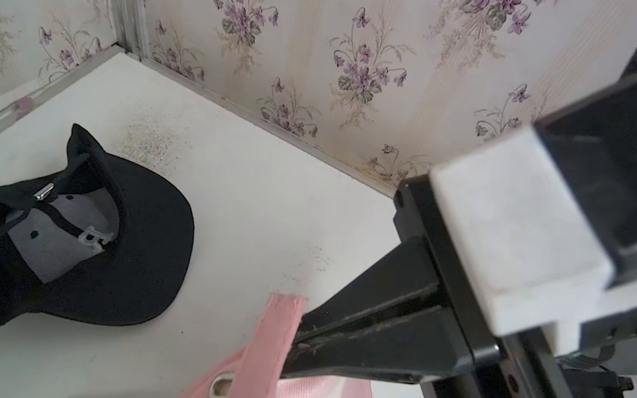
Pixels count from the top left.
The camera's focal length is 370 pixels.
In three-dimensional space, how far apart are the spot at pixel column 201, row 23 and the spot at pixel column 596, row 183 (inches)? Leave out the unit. 27.0
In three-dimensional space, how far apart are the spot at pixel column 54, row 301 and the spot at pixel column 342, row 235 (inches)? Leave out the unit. 13.9
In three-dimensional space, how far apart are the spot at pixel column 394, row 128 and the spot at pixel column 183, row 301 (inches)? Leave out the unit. 16.1
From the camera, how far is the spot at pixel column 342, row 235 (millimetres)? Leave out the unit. 542
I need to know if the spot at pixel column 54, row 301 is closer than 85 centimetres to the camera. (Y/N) Y.
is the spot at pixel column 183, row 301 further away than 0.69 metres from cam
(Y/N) N.
